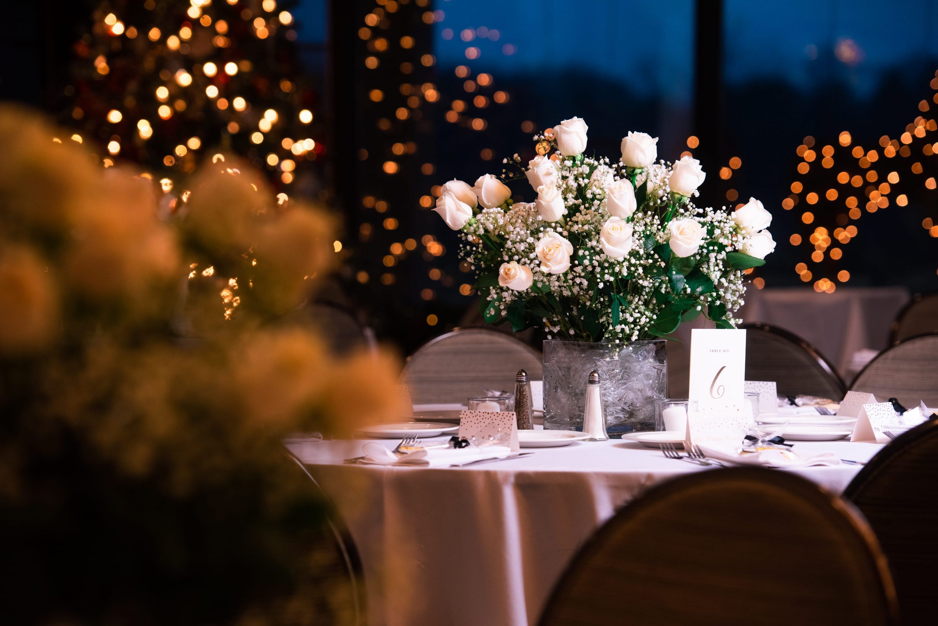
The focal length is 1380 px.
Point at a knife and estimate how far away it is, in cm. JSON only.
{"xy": [491, 459], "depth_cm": 168.4}
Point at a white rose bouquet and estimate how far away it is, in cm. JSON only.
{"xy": [604, 241], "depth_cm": 180.5}
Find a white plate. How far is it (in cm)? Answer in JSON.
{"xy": [407, 429], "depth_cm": 192.8}
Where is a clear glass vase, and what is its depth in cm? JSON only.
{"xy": [616, 380], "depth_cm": 187.0}
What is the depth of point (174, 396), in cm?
100.6
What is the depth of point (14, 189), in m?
0.997
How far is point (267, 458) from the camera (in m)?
1.019
